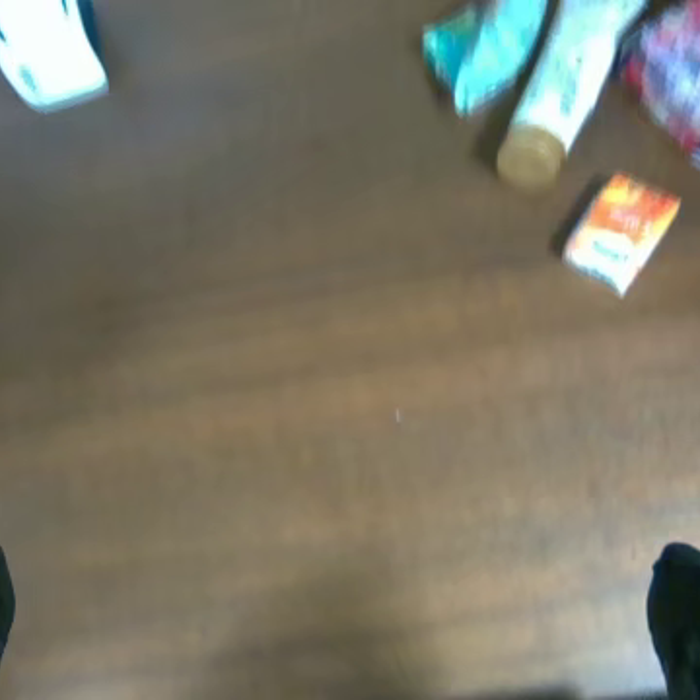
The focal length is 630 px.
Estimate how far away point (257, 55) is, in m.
0.62
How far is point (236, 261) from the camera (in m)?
0.55
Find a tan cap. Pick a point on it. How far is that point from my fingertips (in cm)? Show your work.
Where the fingertips would meet: pixel (319, 579), depth ≈ 9.5 cm
Tan cap: pixel (531, 152), depth ≈ 48.9 cm
Forward = object depth - fingertip depth = 48.9 - 9.5 = 39.4 cm
Right of the fingertips ≈ 16.4 cm
Down from the fingertips ≈ -18.6 cm
Straight-line distance = √(forward² + right² + down²) = √(39.4² + 16.4² + (-18.6)²) = 46.6 cm
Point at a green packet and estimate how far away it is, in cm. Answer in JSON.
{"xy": [479, 45], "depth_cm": 50.4}
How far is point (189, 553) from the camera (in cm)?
48.3
